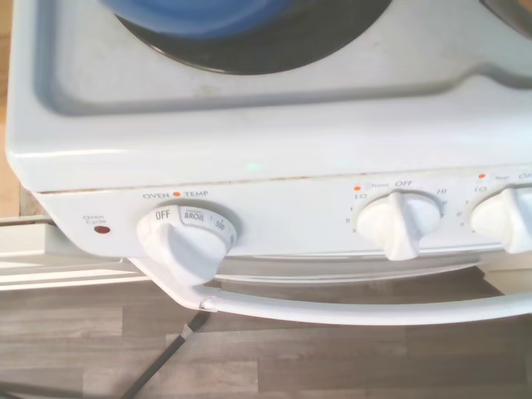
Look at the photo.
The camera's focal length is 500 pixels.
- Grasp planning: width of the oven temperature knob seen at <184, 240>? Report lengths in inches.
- Best guess: 2.2in.
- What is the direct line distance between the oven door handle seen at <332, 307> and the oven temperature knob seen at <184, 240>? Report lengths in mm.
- Roughly 149mm in a straight line.
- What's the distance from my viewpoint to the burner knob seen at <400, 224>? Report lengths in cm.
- 28.4cm.
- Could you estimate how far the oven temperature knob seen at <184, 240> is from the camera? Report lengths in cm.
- Its depth is about 29.7cm.
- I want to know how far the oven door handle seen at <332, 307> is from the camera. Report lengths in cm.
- Somewhere near 39.1cm.
